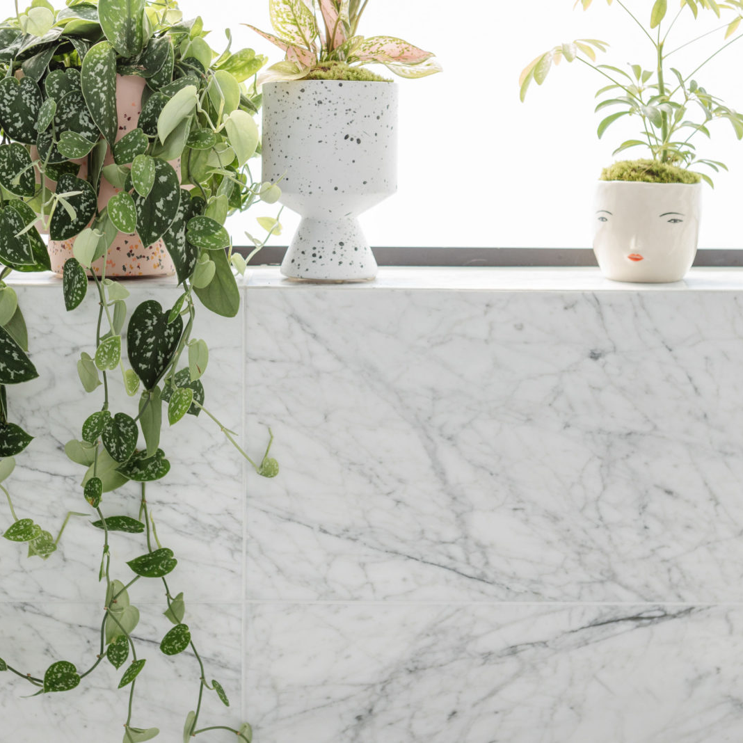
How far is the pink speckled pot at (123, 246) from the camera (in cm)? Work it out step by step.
Edge pixels: (119, 74), (151, 277)
Actual size ≈ 22.5 cm
Size in the image = √((151 - 119)² + (277 - 74)²) = 206 px
Focal length ≈ 770 px
Distance = focal length · actual size / size in the image = 770 · 22.5 / 206 = 84.1 cm
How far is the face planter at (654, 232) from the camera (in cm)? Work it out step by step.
Edge pixels: (593, 231), (699, 231)
Actual size ≈ 12.5 cm
Size in the image = 699 - 593 = 106 px
Distance = focal length · actual size / size in the image = 770 · 12.5 / 106 = 90.8 cm
